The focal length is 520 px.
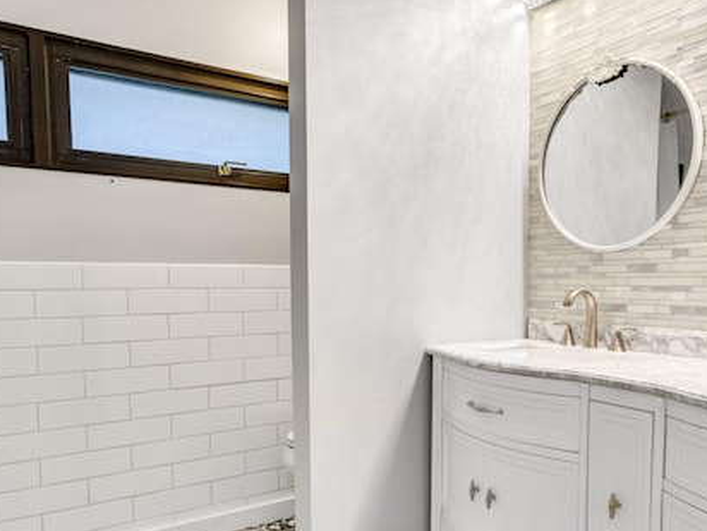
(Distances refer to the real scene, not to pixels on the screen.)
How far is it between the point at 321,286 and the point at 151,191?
1.12 meters

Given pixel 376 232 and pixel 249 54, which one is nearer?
pixel 376 232

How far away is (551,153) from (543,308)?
63cm

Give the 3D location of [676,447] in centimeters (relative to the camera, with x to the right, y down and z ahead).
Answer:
(73, 41, 108)

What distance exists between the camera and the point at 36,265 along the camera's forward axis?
215 centimetres

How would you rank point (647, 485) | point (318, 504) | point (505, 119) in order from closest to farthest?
point (647, 485) < point (318, 504) < point (505, 119)

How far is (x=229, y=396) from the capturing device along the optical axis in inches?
97.1

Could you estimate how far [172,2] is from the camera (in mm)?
2391

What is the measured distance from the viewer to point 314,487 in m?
1.67

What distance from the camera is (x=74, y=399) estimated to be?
220 centimetres

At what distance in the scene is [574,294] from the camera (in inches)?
64.4

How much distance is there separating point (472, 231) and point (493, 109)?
0.50 meters

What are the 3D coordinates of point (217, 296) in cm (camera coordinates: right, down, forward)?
(-60, 14, 244)

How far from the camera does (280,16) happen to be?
261cm

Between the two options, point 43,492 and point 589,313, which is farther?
point 43,492

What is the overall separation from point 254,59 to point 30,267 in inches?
51.8

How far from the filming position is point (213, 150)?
101 inches

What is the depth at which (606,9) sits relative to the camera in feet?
5.75

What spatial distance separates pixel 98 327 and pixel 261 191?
91 cm

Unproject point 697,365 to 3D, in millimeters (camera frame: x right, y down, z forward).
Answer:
(985, 286, 1359)

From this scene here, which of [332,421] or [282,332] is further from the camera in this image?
[282,332]

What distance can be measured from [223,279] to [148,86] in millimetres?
917

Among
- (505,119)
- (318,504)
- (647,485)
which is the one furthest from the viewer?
(505,119)
